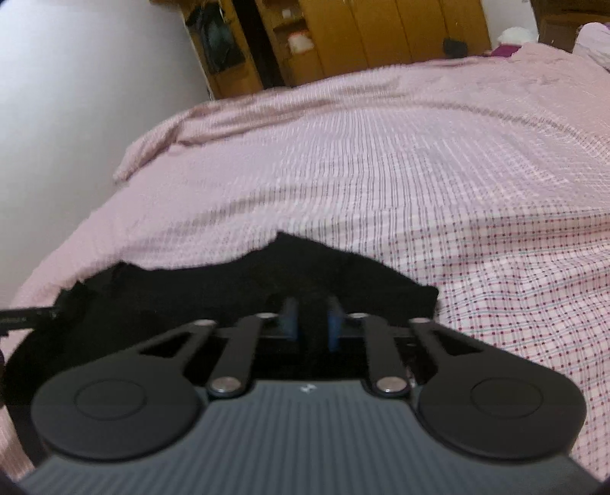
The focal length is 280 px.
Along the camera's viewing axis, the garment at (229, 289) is 21.8 cm out.
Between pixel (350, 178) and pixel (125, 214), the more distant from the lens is pixel (125, 214).
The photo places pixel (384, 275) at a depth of 18.6 cm.
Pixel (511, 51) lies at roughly 92.9 cm from the camera.
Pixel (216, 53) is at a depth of 237.3 cm.
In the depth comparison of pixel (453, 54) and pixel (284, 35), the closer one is pixel (453, 54).
